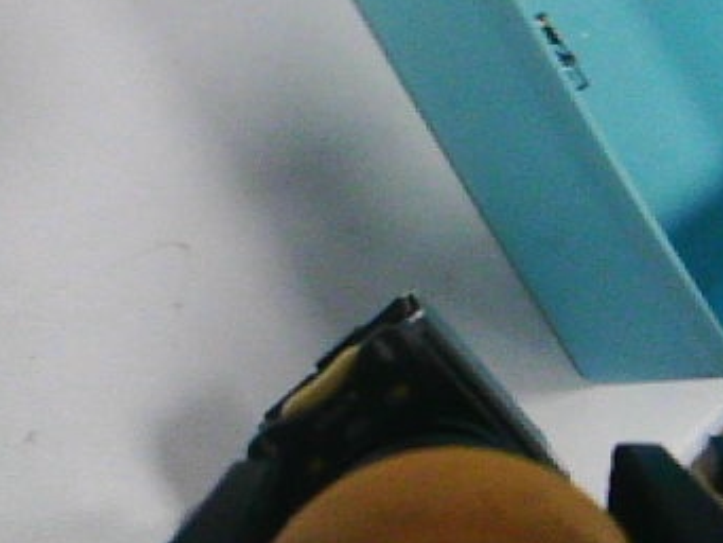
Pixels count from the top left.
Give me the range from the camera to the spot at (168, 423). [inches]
15.6 inches.

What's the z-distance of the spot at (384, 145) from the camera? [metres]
0.452 metres.

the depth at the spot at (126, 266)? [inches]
15.7 inches.

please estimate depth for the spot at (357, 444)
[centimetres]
10.9 centimetres.

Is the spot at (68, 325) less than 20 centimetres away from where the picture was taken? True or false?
False.

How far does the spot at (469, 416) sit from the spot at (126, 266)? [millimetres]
300 millimetres.

